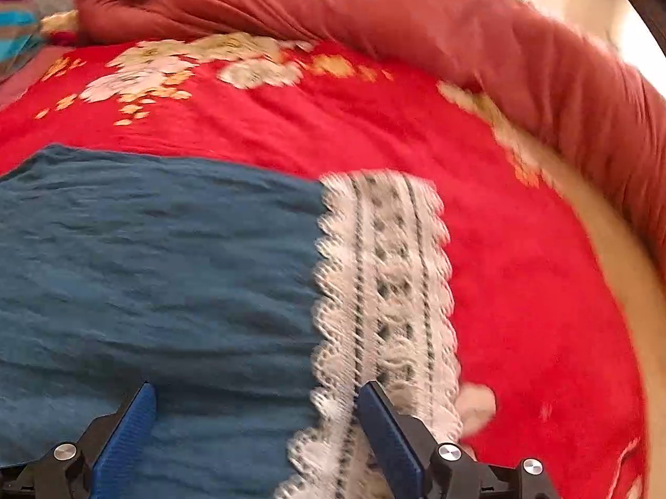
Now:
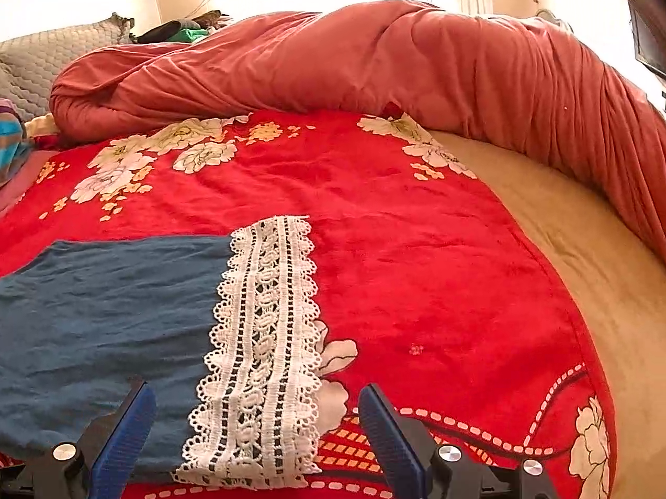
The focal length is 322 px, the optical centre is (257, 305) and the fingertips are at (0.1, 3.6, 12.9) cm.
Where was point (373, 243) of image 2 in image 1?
[490, 245]
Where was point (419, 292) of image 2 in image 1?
[542, 331]
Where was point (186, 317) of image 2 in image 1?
[263, 312]
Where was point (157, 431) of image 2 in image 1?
out of view
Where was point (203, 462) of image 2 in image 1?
out of view
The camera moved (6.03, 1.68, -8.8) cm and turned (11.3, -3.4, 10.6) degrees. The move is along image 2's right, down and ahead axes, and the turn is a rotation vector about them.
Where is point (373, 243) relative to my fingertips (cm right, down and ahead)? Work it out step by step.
Match in image 1: (490, 245)
Lens distortion: too large to triangulate
Estimated depth ~ 25.4 cm
Right of the camera ~ 9.7 cm
Down from the camera ~ -5.2 cm
From the fingertips = (right, down, depth) - fingertips = (9.7, -5.2, 25.4) - (0.1, 3.6, 12.9) = (9.6, -8.8, 12.5) cm
Between the fingers? no
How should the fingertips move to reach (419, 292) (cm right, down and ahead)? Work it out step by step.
Match in image 1: (542, 331)
Lens distortion: too large to triangulate
Estimated depth ~ 20.6 cm
Right of the camera ~ 11.5 cm
Down from the camera ~ -0.9 cm
From the fingertips = (right, down, depth) - fingertips = (11.5, -0.9, 20.6) - (0.1, 3.6, 12.9) = (11.4, -4.5, 7.7) cm
Between the fingers? no
